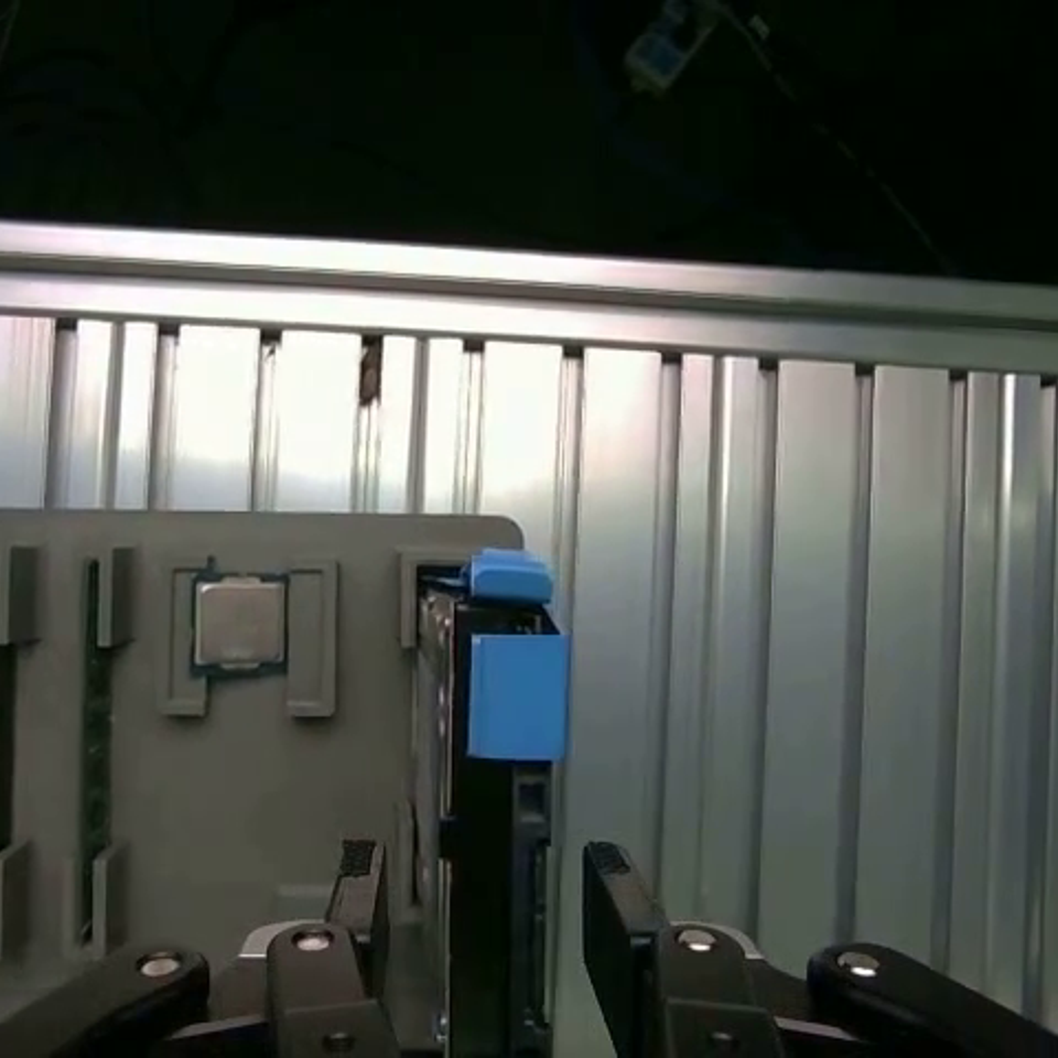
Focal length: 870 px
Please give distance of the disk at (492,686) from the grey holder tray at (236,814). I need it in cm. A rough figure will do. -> Just about 19 cm.
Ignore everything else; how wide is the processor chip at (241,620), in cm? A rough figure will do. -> Something like 3 cm.
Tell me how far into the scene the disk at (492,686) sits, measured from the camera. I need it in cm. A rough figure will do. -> The disk at (492,686) sits about 18 cm away.
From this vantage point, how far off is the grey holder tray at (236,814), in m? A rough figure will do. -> It's roughly 0.33 m from the lens.
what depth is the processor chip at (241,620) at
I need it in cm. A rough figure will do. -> Approximately 32 cm.
